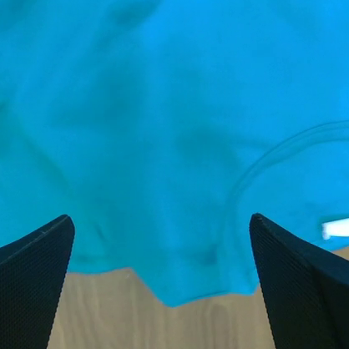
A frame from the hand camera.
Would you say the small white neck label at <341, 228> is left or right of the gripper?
right
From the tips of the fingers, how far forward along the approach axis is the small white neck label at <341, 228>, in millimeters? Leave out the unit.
42
